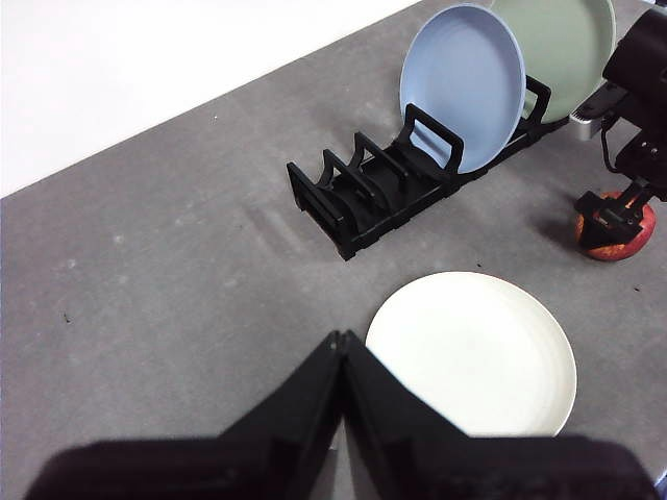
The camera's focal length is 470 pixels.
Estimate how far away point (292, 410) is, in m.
0.09
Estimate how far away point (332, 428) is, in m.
0.11
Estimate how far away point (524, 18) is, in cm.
65.0
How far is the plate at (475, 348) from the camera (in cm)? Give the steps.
Actual size ~ 20.4 cm
Edge pixels: (399, 290), (567, 416)
Size in pixels = sqrt((567 - 399)**2 + (416 - 290)**2) = 210 px
Distance from the camera = focal length * actual size / size in pixels = 470 * 20.4 / 210 = 45.7 cm
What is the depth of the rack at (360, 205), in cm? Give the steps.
Actual size ~ 12.7 cm
Edge pixels: (405, 117), (453, 194)
Size in pixels = sqrt((453 - 405)**2 + (194 - 117)**2) = 91 px
Distance from the camera = focal length * actual size / size in pixels = 470 * 12.7 / 91 = 65.6 cm
